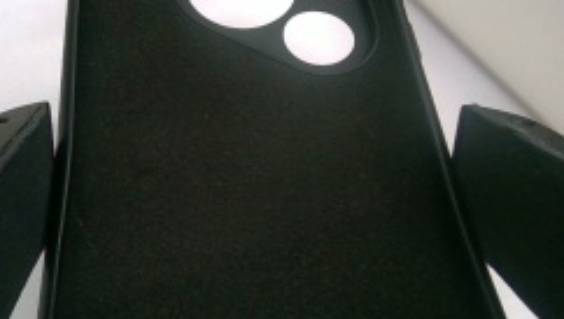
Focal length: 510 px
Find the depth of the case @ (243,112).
9.5 centimeters

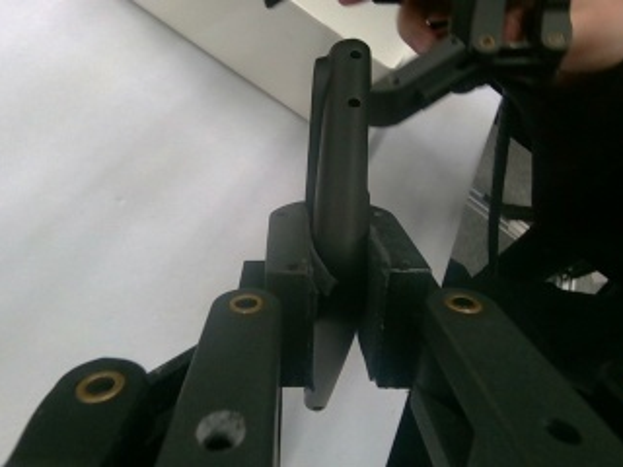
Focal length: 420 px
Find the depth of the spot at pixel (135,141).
30.4 centimeters

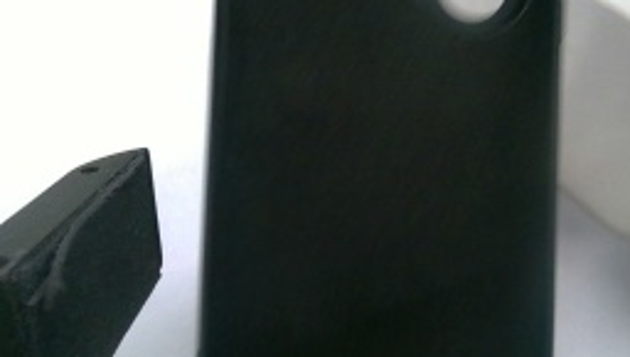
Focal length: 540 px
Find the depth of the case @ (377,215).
11.3 centimeters

